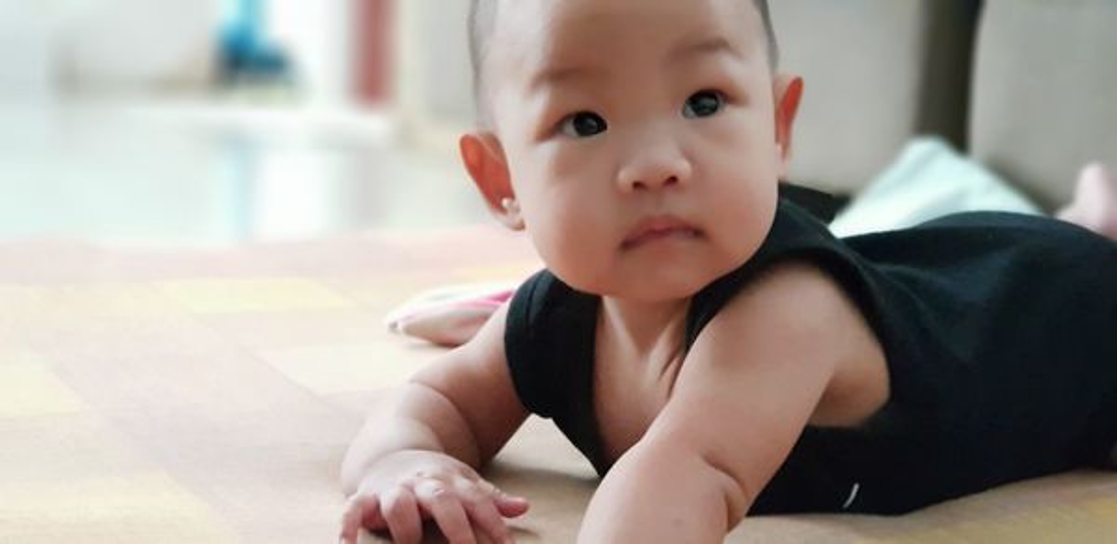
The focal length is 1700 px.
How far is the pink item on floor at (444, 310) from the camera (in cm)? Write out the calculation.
Edge pixels: (388, 314), (506, 303)
Real size ≈ 8.5 cm
Size in pixels = √((506 − 388)² + (314 − 303)²) = 119 px
Distance = focal length × real size ÷ size in pixels = 1700 × 8.5 ÷ 119 = 121.4 cm
